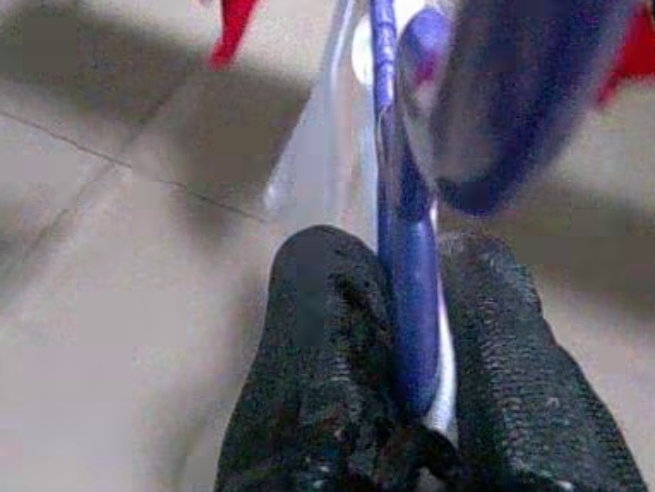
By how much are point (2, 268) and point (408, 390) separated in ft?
3.170

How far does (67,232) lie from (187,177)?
0.615ft

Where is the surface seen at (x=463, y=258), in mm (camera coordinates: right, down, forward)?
(15, 1, 78)

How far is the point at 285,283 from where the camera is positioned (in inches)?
3.01

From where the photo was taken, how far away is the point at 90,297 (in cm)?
91.6

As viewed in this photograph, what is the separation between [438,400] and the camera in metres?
0.066

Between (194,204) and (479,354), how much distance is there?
977mm

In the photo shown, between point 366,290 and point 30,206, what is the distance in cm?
101.1

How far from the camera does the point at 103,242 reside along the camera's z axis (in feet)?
3.167

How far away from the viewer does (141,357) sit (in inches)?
34.46

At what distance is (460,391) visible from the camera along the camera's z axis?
0.065 metres

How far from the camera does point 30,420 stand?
825mm

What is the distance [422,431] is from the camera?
0.210ft

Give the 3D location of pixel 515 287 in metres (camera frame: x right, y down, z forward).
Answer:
(0.020, 0.004, 0.074)

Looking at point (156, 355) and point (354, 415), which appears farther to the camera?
point (156, 355)

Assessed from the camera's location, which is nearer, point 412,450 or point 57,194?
point 412,450
